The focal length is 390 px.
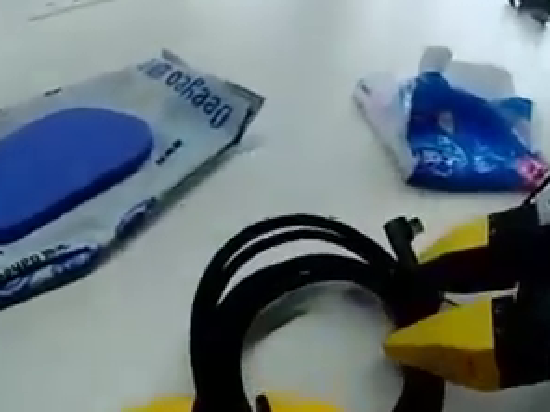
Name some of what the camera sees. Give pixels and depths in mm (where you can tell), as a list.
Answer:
- table (365,15): 425 mm
- blue packet (450,132): 247 mm
- wipes pack (41,180): 170 mm
- coiled cable (313,340)

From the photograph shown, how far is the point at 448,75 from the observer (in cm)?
24.4

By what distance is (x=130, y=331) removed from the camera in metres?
0.141

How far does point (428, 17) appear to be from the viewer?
1.572ft

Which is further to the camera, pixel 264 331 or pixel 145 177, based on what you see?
pixel 145 177

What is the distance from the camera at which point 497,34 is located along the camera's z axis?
521mm

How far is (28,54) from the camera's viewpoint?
284 mm

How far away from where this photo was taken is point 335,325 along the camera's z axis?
15.6cm

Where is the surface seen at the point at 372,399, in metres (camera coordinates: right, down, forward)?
(0.040, 0.074, 0.137)

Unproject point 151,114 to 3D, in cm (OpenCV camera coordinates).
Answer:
(-7.2, -5.5, 22.1)

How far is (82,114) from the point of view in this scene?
0.208 metres

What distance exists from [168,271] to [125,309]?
25 mm

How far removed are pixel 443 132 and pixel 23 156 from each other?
25.7 cm

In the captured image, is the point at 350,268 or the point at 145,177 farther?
the point at 145,177

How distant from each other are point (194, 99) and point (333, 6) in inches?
11.84

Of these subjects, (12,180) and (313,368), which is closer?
(313,368)

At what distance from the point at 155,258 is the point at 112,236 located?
0.85 inches

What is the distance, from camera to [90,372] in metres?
0.126
